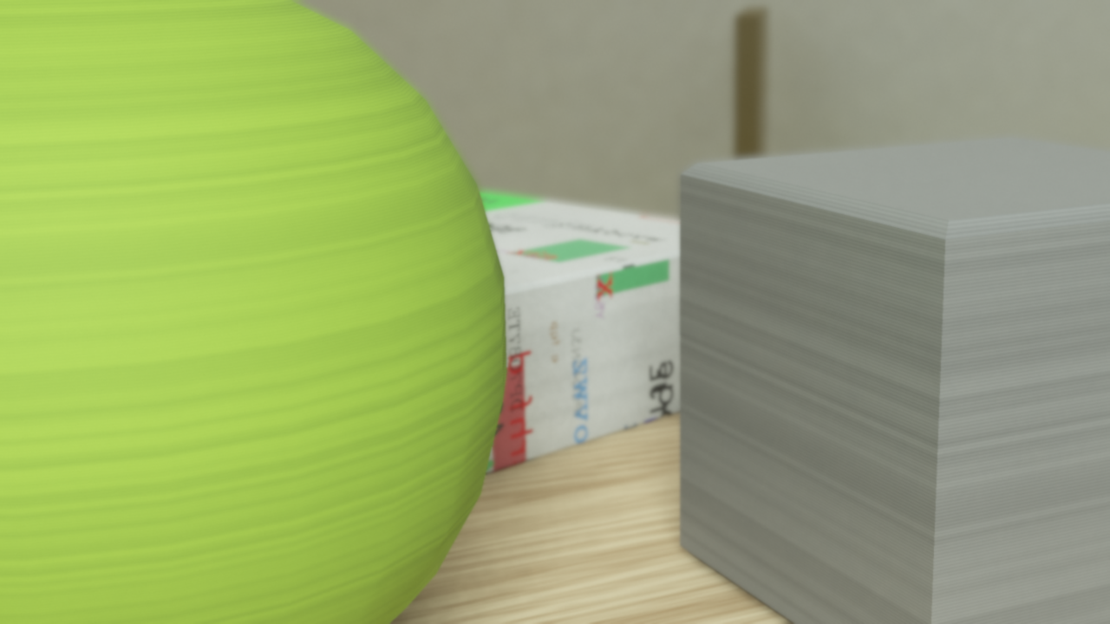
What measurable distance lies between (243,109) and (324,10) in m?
4.171

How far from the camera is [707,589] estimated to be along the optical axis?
186 millimetres

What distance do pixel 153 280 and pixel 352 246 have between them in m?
0.017

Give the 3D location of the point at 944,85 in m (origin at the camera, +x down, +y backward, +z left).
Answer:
(-0.537, -3.745, -0.923)

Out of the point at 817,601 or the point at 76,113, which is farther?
the point at 817,601

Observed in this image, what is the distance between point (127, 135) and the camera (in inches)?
4.76

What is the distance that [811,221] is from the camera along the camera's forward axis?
0.161m

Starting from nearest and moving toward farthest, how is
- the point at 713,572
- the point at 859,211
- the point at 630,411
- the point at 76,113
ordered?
the point at 76,113
the point at 859,211
the point at 713,572
the point at 630,411

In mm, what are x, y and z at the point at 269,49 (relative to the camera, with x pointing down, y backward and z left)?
(-22, -133, 24)

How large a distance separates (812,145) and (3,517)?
151.05 inches

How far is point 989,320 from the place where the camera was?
0.477 ft

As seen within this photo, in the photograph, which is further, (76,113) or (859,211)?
(859,211)

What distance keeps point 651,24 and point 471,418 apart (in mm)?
3860

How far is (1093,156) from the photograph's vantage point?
0.182 meters

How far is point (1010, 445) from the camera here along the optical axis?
149 mm

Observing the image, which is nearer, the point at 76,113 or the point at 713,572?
the point at 76,113

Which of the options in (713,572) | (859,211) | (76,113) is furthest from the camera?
(713,572)

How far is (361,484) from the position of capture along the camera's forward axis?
0.130m

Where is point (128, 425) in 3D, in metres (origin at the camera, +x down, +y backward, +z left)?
(0.008, -0.118, 0.032)

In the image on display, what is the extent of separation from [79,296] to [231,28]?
2.9 cm

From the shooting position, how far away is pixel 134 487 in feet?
0.390

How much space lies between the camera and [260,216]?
123 millimetres

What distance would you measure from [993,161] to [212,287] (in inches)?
3.84
